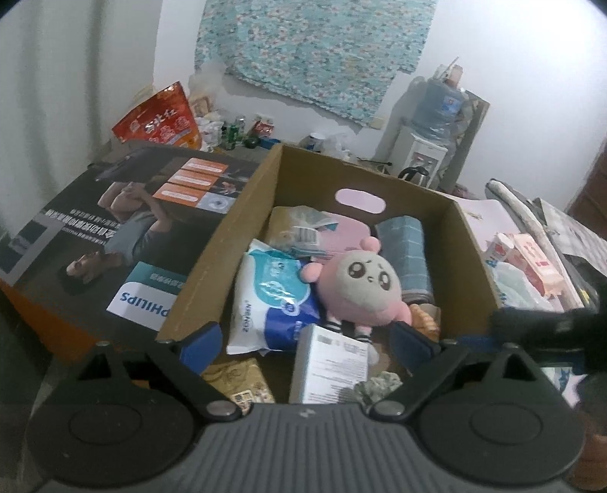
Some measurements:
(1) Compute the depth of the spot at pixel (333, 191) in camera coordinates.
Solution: 17.0 inches
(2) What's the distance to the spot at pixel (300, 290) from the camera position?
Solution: 11.9 inches
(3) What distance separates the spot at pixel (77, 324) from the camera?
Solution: 11.2 inches
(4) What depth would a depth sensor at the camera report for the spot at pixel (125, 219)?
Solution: 17.6 inches
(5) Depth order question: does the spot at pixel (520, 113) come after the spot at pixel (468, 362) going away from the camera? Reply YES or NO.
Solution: YES
